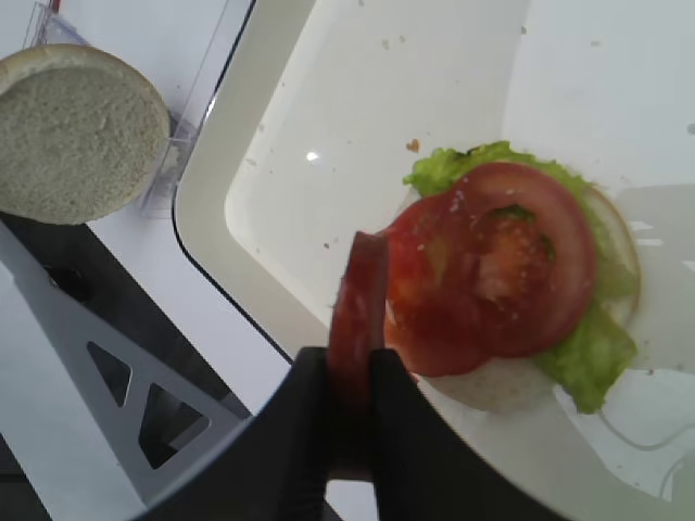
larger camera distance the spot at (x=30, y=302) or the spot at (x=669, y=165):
the spot at (x=30, y=302)
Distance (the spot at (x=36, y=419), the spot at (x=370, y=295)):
39.0 cm
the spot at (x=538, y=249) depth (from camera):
16.6 cm
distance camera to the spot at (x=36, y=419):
39.6 cm
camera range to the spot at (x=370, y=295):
11.0 cm
